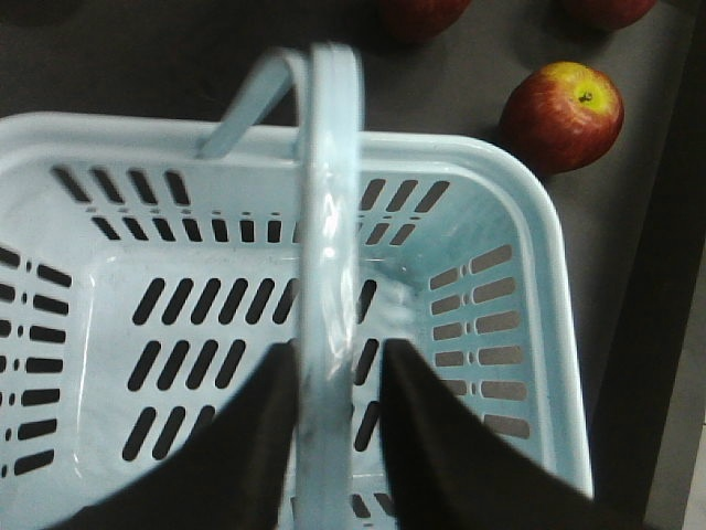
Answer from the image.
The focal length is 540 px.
Would a small move of the gripper to the camera's right take it farther from the dark apple? no
If one sentence says the dark apple is not left of centre and another says the dark apple is not right of centre, which sentence is correct, the first or the second? the first
